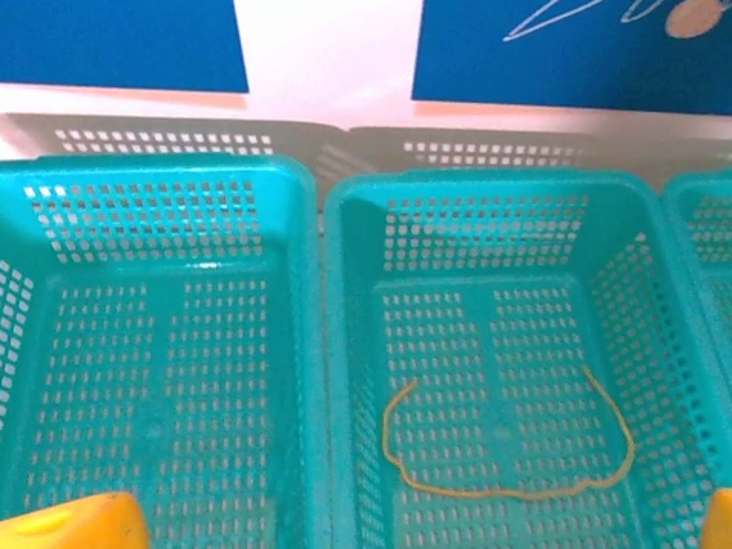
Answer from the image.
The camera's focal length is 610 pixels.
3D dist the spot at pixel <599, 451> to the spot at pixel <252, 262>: 326mm
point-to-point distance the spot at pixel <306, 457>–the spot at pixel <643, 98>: 375mm
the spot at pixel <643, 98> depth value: 469mm
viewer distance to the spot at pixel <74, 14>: 417mm
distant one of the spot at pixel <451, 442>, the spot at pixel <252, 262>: The spot at pixel <252, 262>
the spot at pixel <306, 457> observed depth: 356mm
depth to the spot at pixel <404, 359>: 495mm
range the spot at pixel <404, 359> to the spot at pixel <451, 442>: 78mm
